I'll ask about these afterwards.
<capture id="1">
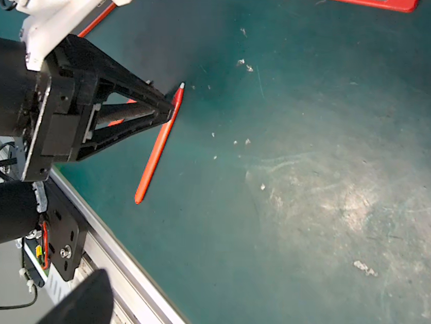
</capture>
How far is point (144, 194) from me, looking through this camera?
Around 33.9 centimetres
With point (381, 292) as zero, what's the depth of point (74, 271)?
Around 22.7 centimetres
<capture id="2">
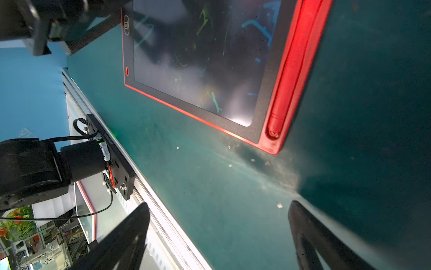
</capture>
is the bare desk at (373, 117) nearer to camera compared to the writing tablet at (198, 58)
Yes
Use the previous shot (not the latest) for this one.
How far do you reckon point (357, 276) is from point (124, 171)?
Around 23.4 centimetres
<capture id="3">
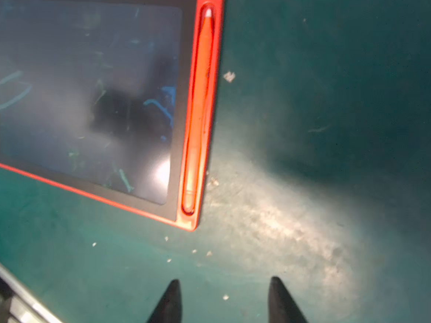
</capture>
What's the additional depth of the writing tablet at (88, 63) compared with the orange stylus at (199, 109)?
Around 2.5 centimetres
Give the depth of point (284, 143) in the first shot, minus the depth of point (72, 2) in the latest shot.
5.4 centimetres
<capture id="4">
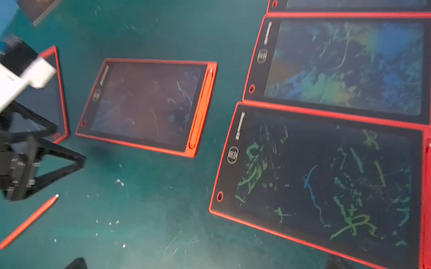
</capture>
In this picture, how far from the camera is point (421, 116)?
Around 29.0 centimetres
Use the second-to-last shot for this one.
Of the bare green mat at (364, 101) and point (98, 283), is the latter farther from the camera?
Yes
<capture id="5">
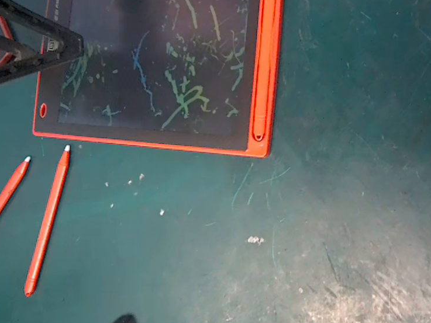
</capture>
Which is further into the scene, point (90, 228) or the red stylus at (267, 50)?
Point (90, 228)
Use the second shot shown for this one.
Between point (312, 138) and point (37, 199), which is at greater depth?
Point (37, 199)
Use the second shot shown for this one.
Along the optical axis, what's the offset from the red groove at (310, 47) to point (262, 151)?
Around 3.0 centimetres
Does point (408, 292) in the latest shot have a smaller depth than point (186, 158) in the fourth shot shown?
Yes
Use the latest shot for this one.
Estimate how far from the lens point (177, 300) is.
Around 30.9 centimetres
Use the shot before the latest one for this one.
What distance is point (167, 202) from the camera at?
Around 32.0 centimetres
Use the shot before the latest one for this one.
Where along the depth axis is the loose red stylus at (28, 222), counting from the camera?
Around 35.8 centimetres
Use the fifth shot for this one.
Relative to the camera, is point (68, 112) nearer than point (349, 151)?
No
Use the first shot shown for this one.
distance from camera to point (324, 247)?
Around 21.9 centimetres
